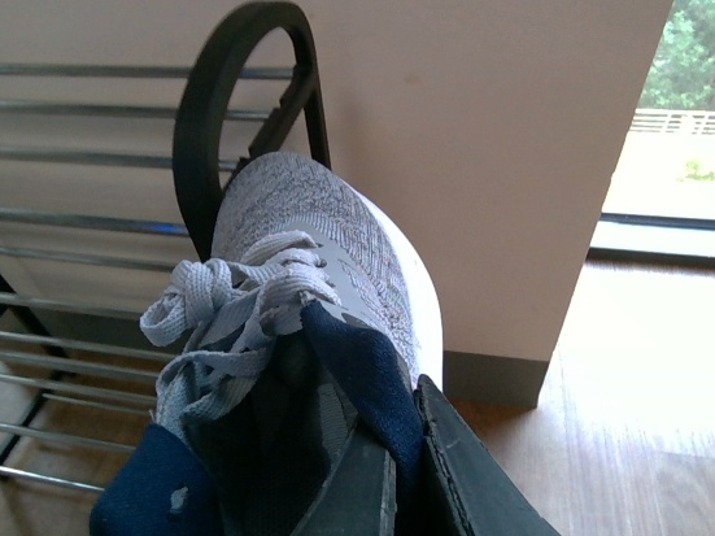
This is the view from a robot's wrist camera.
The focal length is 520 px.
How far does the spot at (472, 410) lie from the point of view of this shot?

Around 74.4 centimeters.

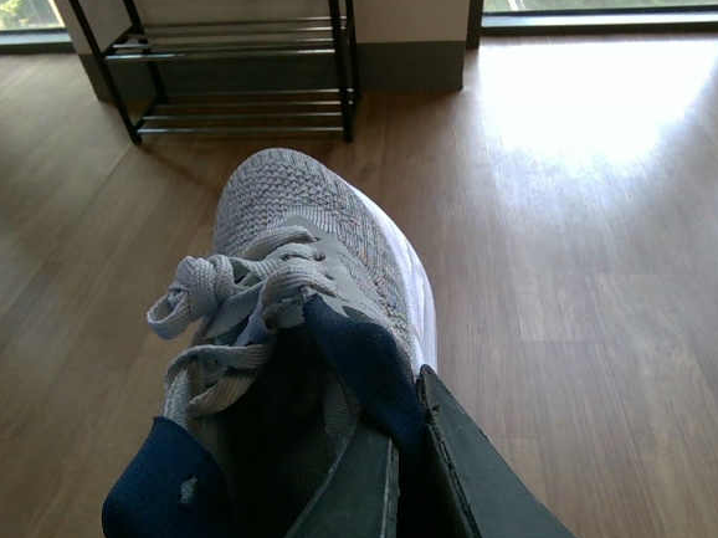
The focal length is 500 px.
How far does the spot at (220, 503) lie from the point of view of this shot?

Around 10.8 centimeters.

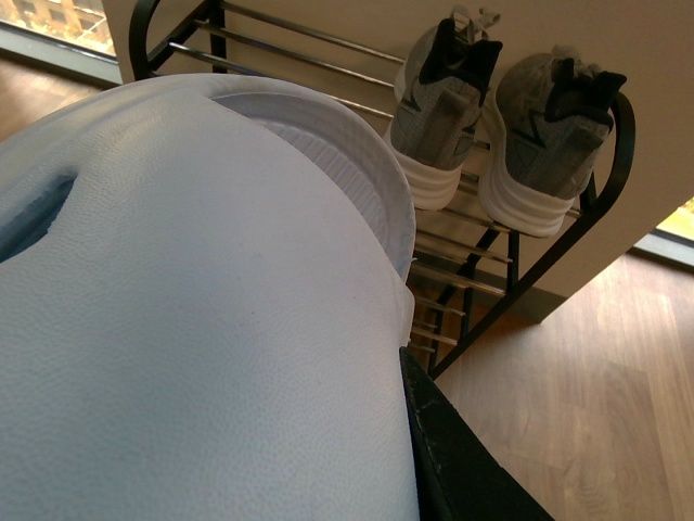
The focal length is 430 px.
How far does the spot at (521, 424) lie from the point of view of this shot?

Around 78.9 centimeters.

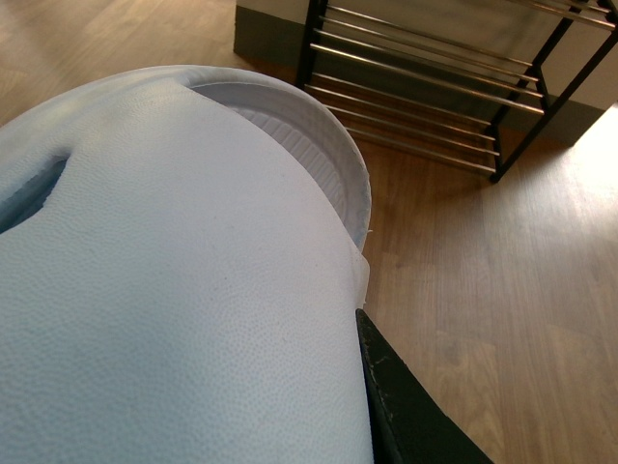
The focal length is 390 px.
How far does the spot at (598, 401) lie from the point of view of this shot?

Around 58.6 centimeters.

